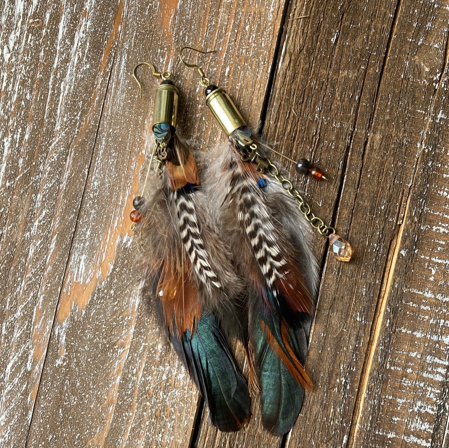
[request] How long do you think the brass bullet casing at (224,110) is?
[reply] Approx. 1.9 cm.
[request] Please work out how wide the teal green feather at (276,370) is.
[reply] Approx. 2.0 cm.
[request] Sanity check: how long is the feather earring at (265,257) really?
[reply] Approx. 16.3 cm.
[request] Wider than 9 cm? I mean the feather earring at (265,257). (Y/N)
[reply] N.
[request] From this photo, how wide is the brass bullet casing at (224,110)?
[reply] Approx. 1.0 cm.
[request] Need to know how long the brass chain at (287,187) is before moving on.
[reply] Approx. 5.4 cm.
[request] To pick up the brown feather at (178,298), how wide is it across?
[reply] Approx. 1.6 cm.
